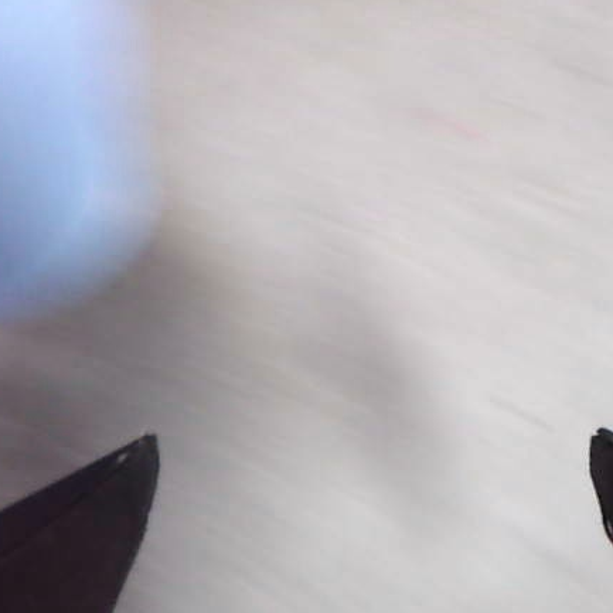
> Along the approach vector, what's the offset from the TCP to the light blue cup @ 33,188?
A. 1.9 inches
B. 3.6 inches
A
> So is the light blue cup @ 33,188 left of the fingers, or right of them?
A. left
B. right
A
> For pointing straight at the light blue cup @ 33,188, is the needed shift up or down in the camera frame?
A. up
B. down
A
